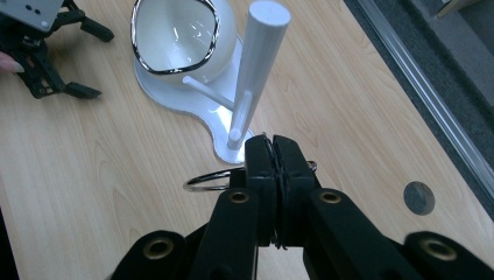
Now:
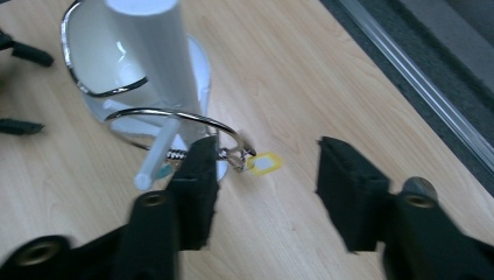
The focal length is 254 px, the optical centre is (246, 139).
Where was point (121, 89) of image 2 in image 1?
[177, 70]
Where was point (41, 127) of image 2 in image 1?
[98, 94]
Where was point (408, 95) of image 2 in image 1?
[419, 111]
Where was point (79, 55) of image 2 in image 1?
[142, 36]
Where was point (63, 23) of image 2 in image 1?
[135, 8]
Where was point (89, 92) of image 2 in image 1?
[149, 69]
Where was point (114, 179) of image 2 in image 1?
[155, 147]
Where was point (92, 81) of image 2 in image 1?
[150, 59]
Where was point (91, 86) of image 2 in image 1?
[150, 64]
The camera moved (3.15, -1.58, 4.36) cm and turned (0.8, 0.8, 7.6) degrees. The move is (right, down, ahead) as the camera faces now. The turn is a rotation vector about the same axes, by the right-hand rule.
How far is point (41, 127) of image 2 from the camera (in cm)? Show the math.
In image 1: (98, 94)
Lens distortion: small
Corrected for the turn = (98, 94) rotated by (-0.8, -0.8, -7.6) degrees = (89, 118)
Disparity in x = 89 - 41 = 48 px
Pixels from centre = 89 - 246 = -157 px
Depth = (focal length * move right - pixels from centre * move ahead) / disparity = (254 * 3.15 - (-157) * 4.36) / 48 = (800.1 - (-684.52)) / 48 = 1484.62 / 48 = 30.9 cm
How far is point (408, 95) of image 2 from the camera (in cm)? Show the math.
In image 1: (419, 111)
Lens distortion: small
Corrected for the turn = (419, 111) rotated by (-0.8, -0.8, -7.6) degrees = (409, 93)
Disparity in y = 93 - 95 = -2 px, too small to triangulate
Depth by eye: about 106.7 cm
